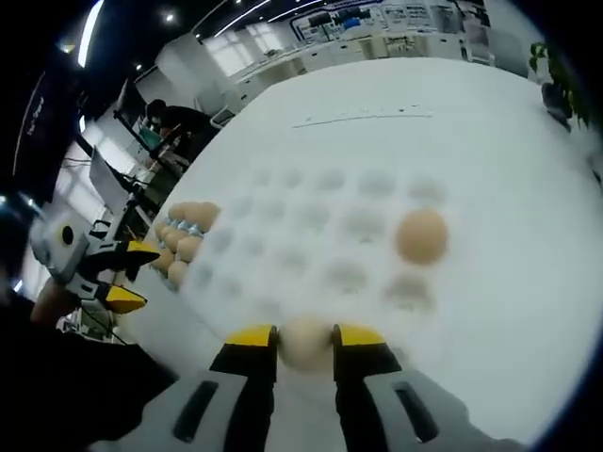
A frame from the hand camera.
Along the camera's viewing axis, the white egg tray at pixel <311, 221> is 20 cm out.
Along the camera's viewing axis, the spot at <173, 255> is 27 cm out.
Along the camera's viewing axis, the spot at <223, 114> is 162 cm out.
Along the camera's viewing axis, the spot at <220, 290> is 20 cm out.
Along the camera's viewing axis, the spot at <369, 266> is 15 cm out.
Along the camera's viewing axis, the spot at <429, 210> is 13 cm out.
